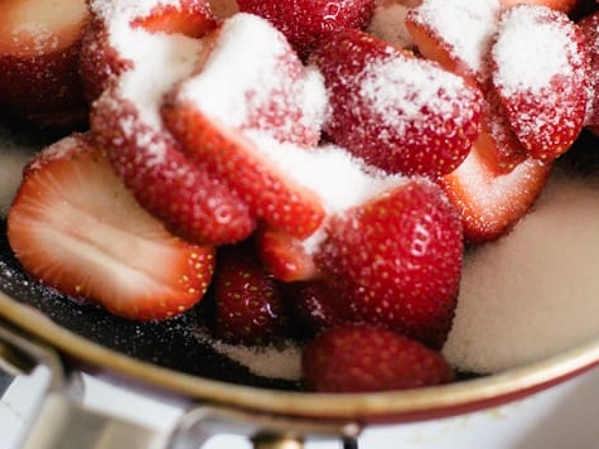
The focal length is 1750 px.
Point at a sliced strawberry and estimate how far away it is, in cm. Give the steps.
Location: (100, 239)
Edges: (24, 178), (191, 307)
Size in pixels = sqrt((191 - 24)**2 + (307 - 178)**2) = 211 px
Actual size ~ 4.0 cm
Depth = focal length * actual size / size in pixels = 1750 * 4.0 / 211 = 33.2 cm
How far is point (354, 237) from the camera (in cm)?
32.2
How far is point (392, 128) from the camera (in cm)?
33.0
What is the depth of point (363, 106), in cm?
33.3
